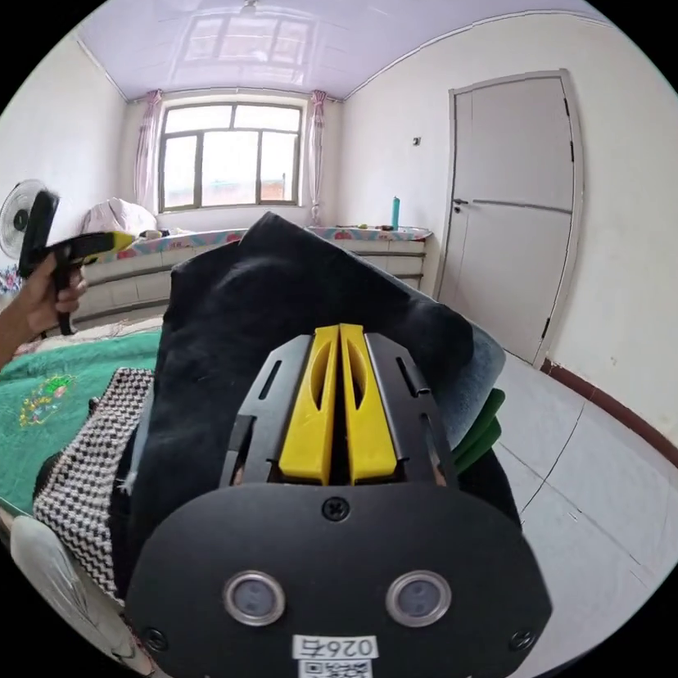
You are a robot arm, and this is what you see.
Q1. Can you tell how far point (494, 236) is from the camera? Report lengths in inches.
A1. around 60.4 in

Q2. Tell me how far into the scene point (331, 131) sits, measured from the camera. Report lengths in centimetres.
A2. around 295.0 cm

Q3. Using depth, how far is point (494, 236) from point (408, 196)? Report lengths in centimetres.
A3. around 118.7 cm

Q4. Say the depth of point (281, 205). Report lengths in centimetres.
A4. around 348.4 cm

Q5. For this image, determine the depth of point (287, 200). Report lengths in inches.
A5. around 140.9 in

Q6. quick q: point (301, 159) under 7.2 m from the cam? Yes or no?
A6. yes

